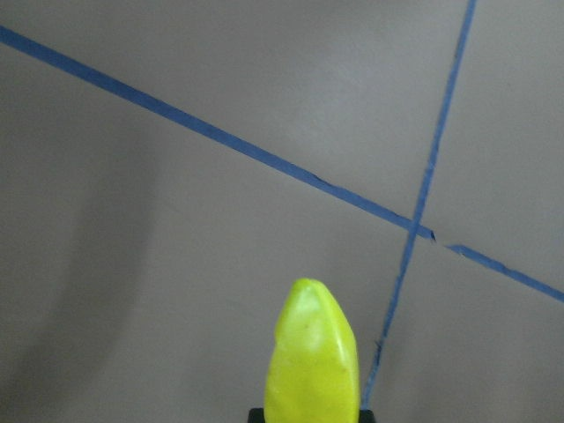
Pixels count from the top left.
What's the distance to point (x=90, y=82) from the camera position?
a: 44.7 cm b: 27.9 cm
b: 27.9 cm
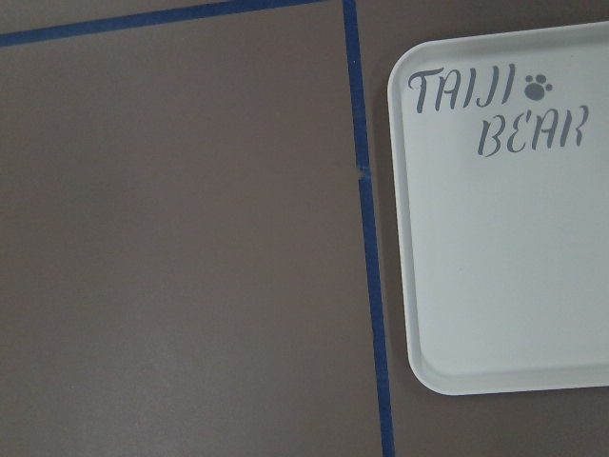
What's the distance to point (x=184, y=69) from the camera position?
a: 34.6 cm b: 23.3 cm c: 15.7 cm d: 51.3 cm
a: 34.6 cm
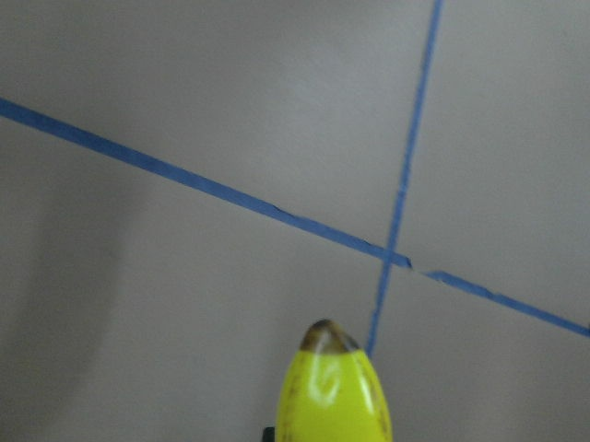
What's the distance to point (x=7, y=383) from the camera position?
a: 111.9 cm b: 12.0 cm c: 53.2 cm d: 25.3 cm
d: 25.3 cm
